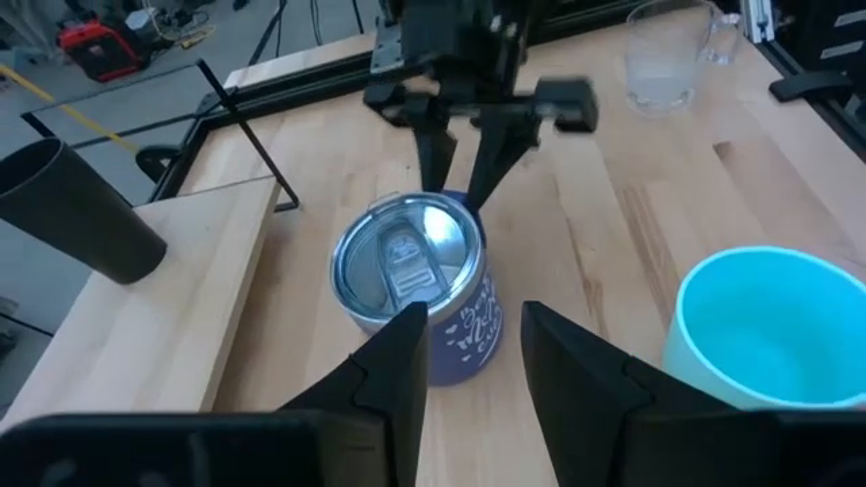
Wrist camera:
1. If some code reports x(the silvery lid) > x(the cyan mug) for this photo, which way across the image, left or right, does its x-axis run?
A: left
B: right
A: left
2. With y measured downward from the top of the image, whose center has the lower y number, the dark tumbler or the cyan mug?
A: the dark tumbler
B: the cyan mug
A: the dark tumbler
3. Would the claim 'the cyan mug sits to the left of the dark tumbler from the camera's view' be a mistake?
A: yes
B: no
A: yes
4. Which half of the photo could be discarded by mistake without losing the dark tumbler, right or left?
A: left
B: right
B: right
